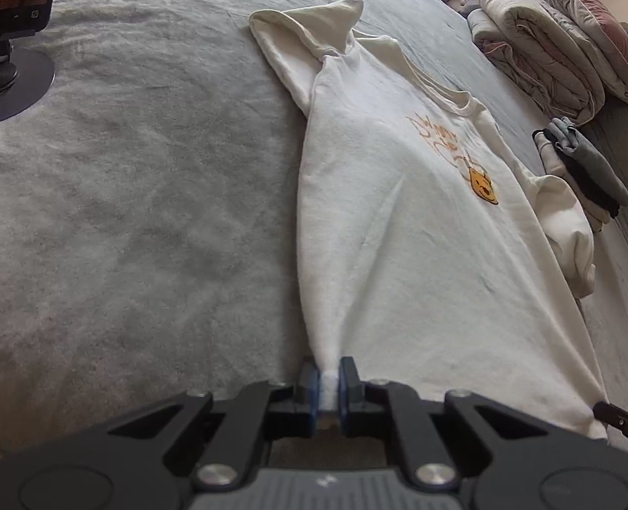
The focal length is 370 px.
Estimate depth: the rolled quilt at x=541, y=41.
The depth is 0.874 metres.
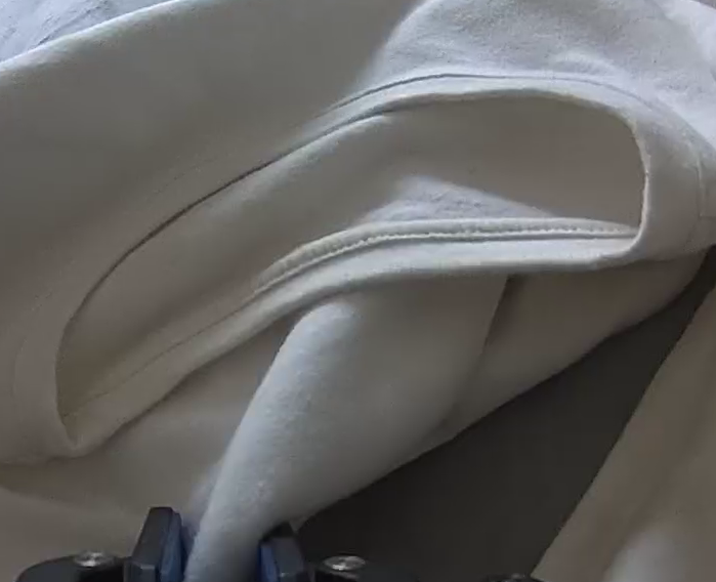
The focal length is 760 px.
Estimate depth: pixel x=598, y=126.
The depth is 0.143 metres.
